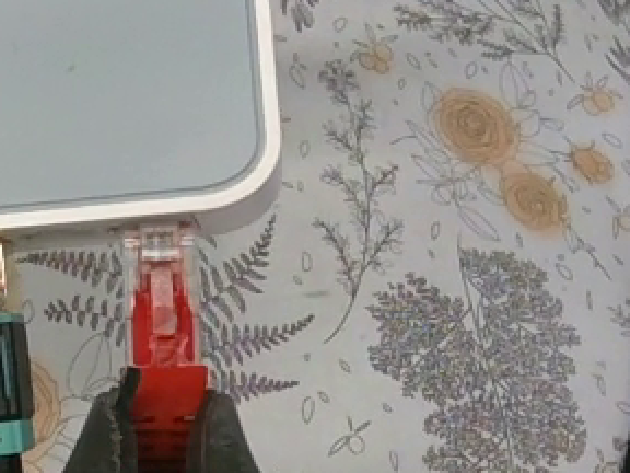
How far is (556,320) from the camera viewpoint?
39.6 centimetres

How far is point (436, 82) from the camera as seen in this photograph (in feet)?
1.430

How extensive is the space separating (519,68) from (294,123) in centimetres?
11.9

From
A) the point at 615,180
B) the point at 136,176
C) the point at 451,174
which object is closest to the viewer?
the point at 136,176

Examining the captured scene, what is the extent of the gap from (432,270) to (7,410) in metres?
0.264

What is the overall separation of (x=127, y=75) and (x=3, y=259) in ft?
0.112

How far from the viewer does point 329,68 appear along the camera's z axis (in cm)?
41.9

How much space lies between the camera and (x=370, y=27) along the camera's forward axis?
1.438 feet

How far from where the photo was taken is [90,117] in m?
0.139

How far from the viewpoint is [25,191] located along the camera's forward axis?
0.136m

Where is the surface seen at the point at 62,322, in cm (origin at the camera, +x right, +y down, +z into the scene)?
(-9.0, 3.0, 32.5)

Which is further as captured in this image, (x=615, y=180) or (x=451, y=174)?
(x=615, y=180)

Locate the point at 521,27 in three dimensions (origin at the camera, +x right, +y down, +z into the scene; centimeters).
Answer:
(9.4, -9.7, 46.9)

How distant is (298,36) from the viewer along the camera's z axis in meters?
0.423

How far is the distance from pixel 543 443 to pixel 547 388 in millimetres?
23

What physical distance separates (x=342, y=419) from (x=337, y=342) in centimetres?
3.0

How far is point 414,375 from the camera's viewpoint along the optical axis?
1.188 feet

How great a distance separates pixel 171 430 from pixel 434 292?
265 millimetres

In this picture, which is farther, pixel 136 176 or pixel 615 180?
pixel 615 180

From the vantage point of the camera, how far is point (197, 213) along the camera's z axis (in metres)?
0.138

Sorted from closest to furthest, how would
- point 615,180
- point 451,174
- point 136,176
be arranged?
point 136,176 < point 451,174 < point 615,180

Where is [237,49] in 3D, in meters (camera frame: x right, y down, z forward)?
(-0.012, -0.028, 0.142)
